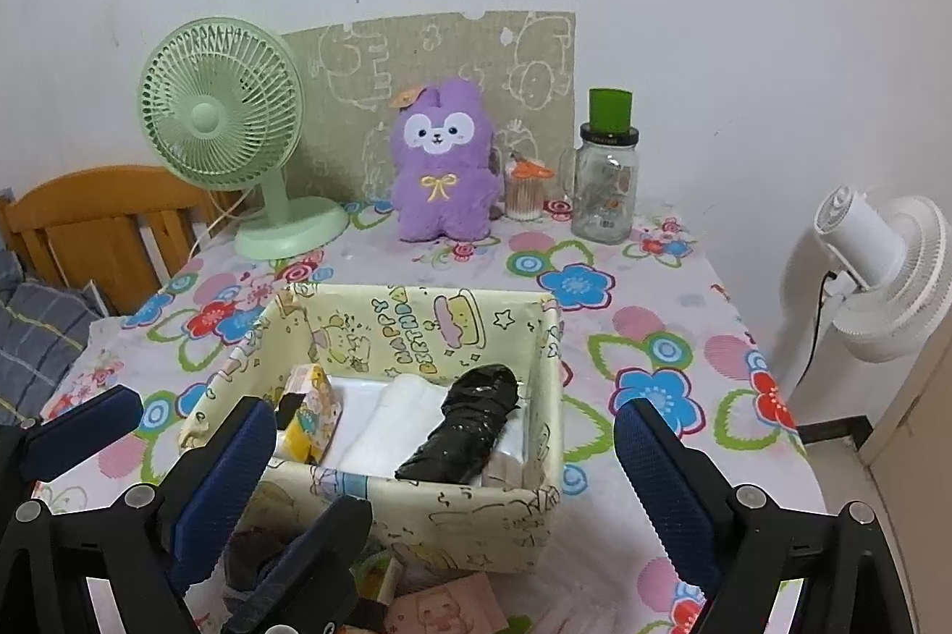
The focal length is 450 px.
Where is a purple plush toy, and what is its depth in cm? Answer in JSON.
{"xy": [445, 189], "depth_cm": 54.4}
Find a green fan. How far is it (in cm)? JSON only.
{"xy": [220, 92], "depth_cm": 41.3}
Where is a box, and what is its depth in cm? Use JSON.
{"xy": [381, 334], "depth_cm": 32.2}
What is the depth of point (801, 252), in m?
0.638
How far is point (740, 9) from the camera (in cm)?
45.7
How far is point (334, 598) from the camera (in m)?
0.078
